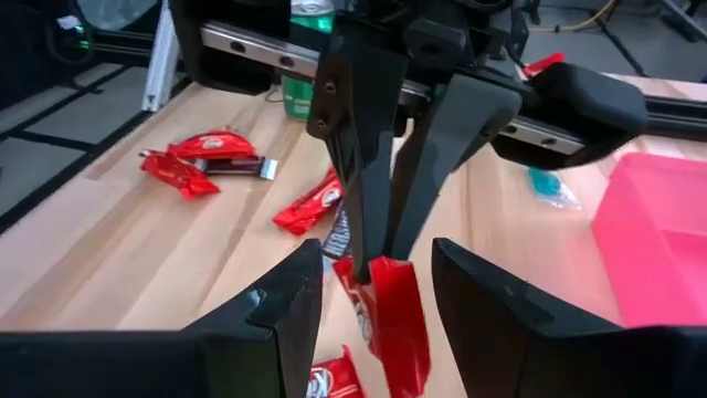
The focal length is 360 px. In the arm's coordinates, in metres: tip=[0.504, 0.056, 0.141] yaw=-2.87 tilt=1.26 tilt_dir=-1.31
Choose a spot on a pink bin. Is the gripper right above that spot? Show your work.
Pink bin: pixel (649, 227)
Spot straight below the gripper: (386, 258)
Offset right in the image ≈ 0.188 m
Offset up in the image ≈ 0.099 m
Image right, in the arm's axes = (cos(yaw), sin(yaw)) = (cos(-2.87), sin(-2.87)) = (-0.963, -0.268)
Image up, in the arm's axes = (-sin(yaw), cos(yaw)) = (0.268, -0.963)
Move = offset right × image right + offset up × image up = 0.188 × (-0.963, -0.268) + 0.099 × (0.268, -0.963) = (-0.155, -0.146) m
Target = tip + move = (0.504, 0.056) + (-0.155, -0.146) = (0.349, -0.090) m
Length of the move = √((-0.155)² + (-0.146)²) = 0.213 m
Lined up (within 0.02 m)? 0.213 ≥ 0.02, so no
